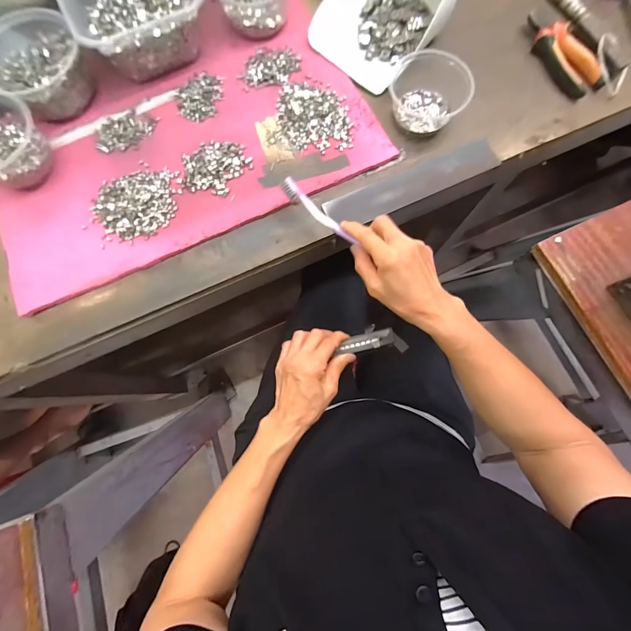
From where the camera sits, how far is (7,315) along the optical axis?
1.307 ft

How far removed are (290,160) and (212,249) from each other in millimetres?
162

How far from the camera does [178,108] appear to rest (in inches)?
17.63

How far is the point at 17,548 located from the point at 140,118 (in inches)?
22.24

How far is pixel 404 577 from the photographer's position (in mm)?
190

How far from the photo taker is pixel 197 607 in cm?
28.4

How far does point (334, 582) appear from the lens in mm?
196

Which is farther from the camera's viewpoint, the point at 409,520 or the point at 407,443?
the point at 407,443

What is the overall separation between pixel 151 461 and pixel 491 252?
1.065 meters

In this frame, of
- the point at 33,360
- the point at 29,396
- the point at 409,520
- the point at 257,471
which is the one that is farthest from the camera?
the point at 29,396

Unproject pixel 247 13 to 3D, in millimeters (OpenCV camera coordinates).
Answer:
(-97, -428, 444)

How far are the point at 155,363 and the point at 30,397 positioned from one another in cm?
49.8

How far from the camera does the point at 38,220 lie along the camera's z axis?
0.412m

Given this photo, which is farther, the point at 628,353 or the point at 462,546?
the point at 628,353

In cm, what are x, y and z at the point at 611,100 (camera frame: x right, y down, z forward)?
(42.5, -30.8, 44.9)

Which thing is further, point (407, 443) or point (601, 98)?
point (601, 98)

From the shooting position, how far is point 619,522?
236 mm

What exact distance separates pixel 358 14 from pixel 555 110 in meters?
0.322

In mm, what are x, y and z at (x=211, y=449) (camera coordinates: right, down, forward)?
(-287, 370, 862)

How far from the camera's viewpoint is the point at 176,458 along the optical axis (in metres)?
0.705

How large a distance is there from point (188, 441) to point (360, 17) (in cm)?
90.1

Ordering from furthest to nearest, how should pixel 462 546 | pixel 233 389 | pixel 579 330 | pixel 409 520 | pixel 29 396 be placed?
pixel 233 389 > pixel 29 396 > pixel 579 330 > pixel 409 520 > pixel 462 546

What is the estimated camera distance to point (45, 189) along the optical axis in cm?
42.3
